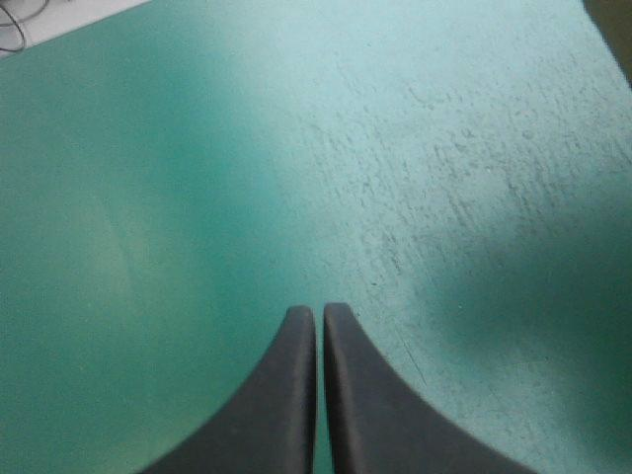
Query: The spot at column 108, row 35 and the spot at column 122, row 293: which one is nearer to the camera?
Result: the spot at column 122, row 293
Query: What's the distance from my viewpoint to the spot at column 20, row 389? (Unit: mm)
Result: 413 mm
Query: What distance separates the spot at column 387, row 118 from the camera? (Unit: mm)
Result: 469 mm
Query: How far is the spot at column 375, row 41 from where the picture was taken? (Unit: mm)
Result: 508 mm
